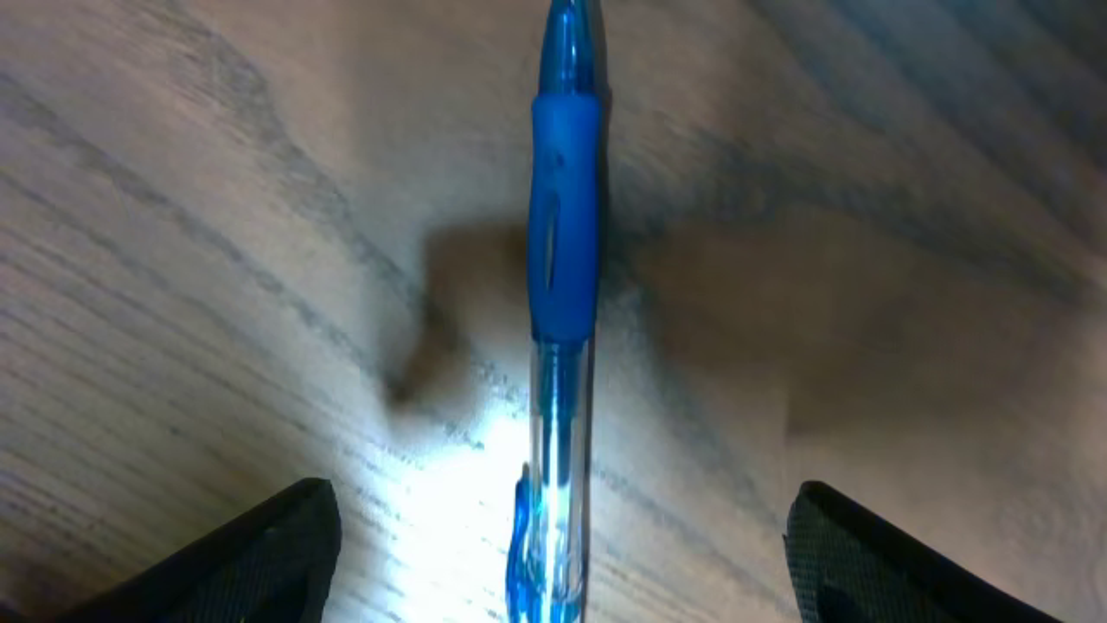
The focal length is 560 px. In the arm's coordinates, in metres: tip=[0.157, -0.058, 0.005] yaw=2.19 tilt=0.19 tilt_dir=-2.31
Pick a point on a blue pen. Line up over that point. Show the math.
Blue pen: at (547, 565)
Spot straight below the gripper: (555, 471)
Offset right in the image ≈ -0.002 m
Offset up in the image ≈ -0.020 m
Image right, in the arm's axes = (cos(yaw), sin(yaw)) = (cos(2.19), sin(2.19)) = (-0.580, 0.814)
Image up, in the arm's axes = (-sin(yaw), cos(yaw)) = (-0.814, -0.580)
Move = offset right × image right + offset up × image up = -0.002 × (-0.580, 0.814) + (-0.020) × (-0.814, -0.580) = (0.017, 0.010) m
Target = tip + move = (0.157, -0.058) + (0.017, 0.010) = (0.174, -0.048) m
Length of the move = √(0.017² + 0.010²) = 0.01972 m
Lined up already (within 0.02 m)? 0.01972 < 0.02, so yes
